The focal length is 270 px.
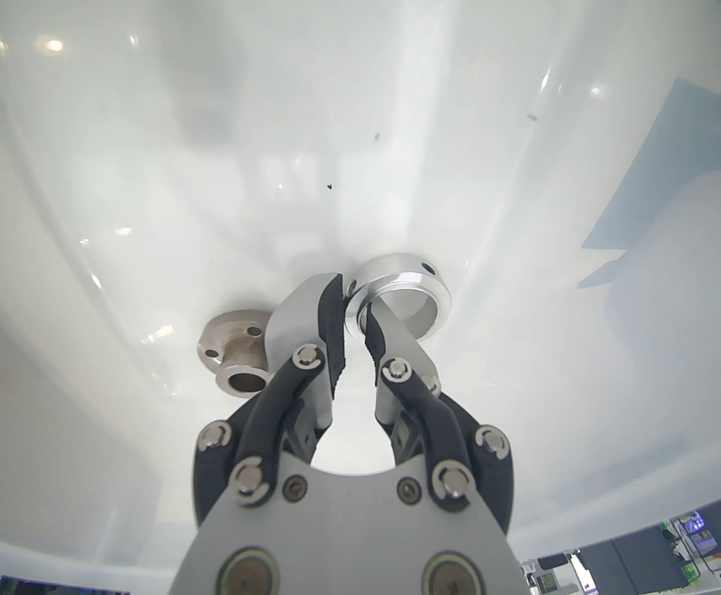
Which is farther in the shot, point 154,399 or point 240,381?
point 154,399

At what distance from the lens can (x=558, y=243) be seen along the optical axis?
12.1 centimetres

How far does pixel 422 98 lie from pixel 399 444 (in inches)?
4.29

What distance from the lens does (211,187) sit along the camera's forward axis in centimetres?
9.5

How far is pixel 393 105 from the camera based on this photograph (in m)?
0.083

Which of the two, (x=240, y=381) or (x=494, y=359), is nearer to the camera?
(x=240, y=381)

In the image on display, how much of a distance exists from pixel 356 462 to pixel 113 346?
0.245m

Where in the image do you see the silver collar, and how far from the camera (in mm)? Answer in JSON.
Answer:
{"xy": [414, 293], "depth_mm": 126}

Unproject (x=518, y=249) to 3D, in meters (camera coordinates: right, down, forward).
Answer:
(0.077, -0.024, 0.122)

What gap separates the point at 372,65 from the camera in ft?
0.248

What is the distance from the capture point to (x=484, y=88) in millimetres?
81

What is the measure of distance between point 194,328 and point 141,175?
0.249 feet

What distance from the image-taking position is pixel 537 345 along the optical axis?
0.173 meters

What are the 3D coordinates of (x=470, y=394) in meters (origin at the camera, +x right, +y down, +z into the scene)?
(0.092, 0.072, 0.206)

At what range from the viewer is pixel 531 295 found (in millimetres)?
142

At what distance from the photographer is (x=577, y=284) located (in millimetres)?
140

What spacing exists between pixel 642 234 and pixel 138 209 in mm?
224

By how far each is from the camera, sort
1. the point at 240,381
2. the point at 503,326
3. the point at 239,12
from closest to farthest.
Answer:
the point at 239,12
the point at 240,381
the point at 503,326
